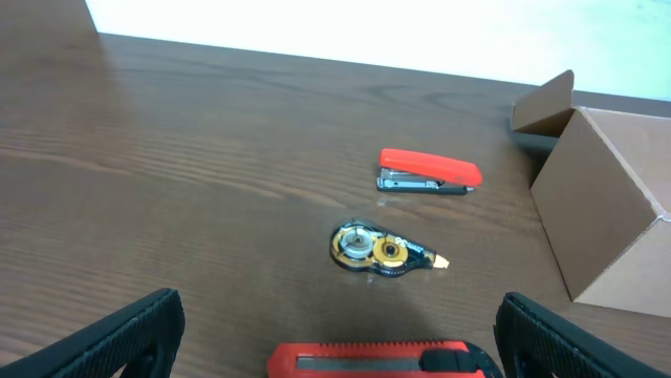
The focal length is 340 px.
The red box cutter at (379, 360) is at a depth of 21.5 cm.
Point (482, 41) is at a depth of 53.4 cm.
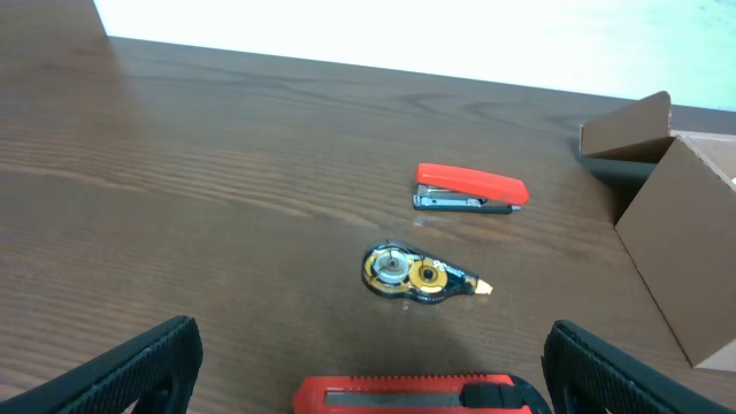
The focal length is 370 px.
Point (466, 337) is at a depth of 25.5 cm.
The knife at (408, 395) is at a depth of 21.5 cm.
